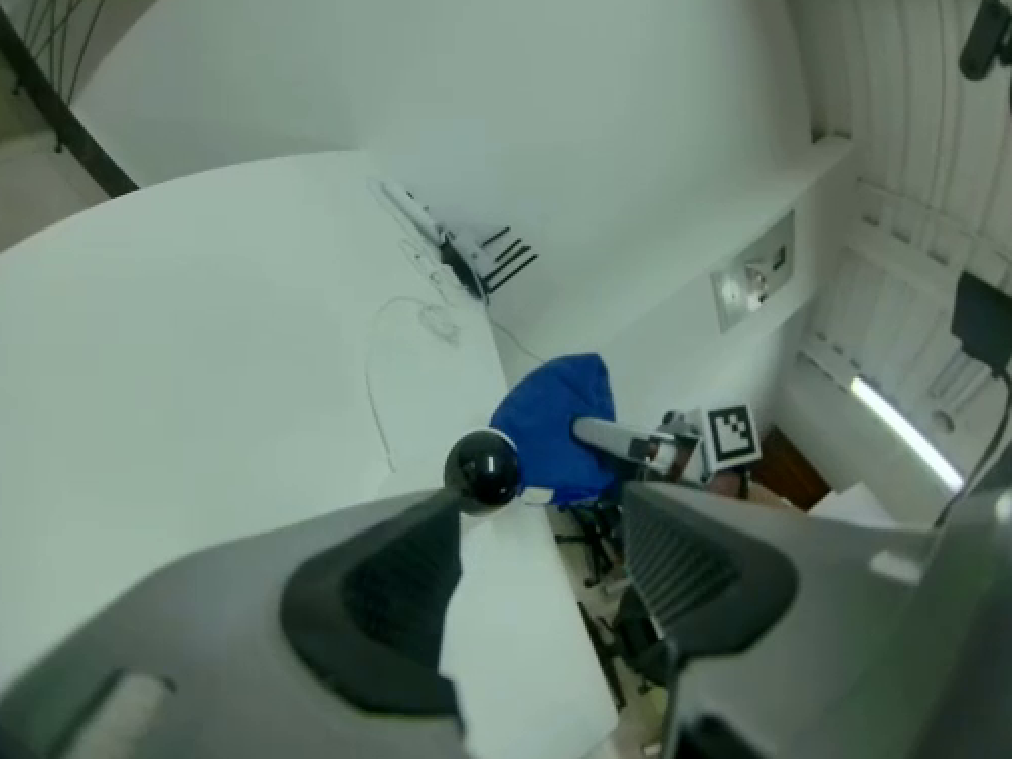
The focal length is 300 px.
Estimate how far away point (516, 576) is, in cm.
26.7
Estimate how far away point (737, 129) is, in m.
0.98
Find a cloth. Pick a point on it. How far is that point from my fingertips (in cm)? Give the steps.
Where the fingertips would meet: pixel (546, 479), depth ≈ 11.0 cm
Cloth: pixel (554, 427), depth ≈ 27.7 cm
Forward = object depth - fingertip depth = 27.7 - 11.0 = 16.7 cm
Right of the fingertips ≈ 1.9 cm
Down from the fingertips ≈ 2.9 cm
Distance = √(forward² + right² + down²) = √(16.7² + 1.9² + 2.9²) = 17.1 cm
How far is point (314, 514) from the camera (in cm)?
15.8
